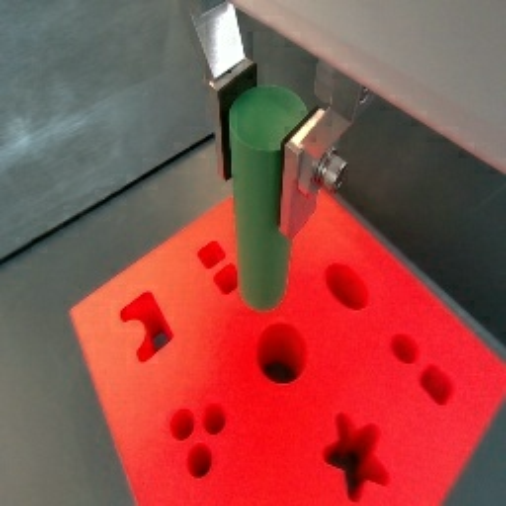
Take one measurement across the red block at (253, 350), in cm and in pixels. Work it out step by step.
Actual span ≈ 28.5 cm
Endpoints: (84, 350), (489, 350)
Span in the image = 489 − 84 = 405 px
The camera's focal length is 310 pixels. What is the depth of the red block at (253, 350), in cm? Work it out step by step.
Distance from the camera = focal length × actual span / span in the image = 310 × 28.5 / 405 = 21.8 cm
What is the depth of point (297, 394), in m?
0.201
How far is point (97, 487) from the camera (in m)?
0.220
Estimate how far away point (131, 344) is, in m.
0.219
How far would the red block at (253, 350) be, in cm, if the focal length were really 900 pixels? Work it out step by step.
Distance from the camera = focal length × actual span / span in the image = 900 × 28.5 / 405 = 63.3 cm
